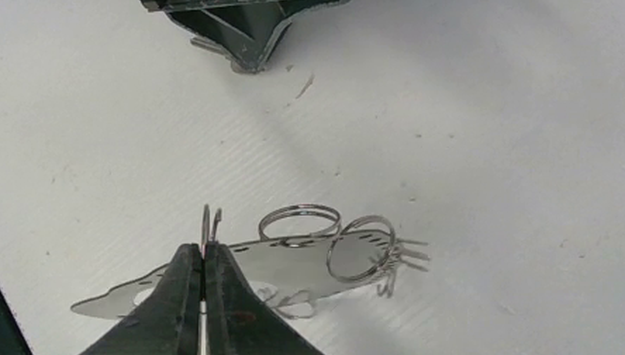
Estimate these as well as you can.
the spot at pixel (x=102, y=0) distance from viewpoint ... 41.2 centimeters
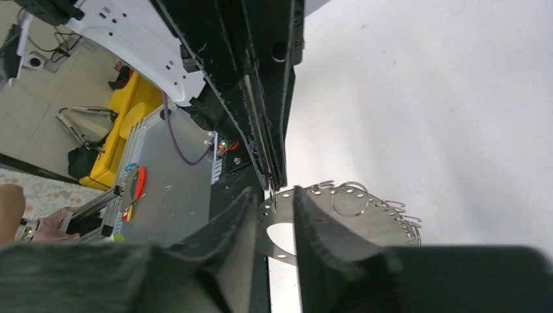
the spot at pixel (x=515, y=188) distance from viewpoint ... 28.5 centimeters
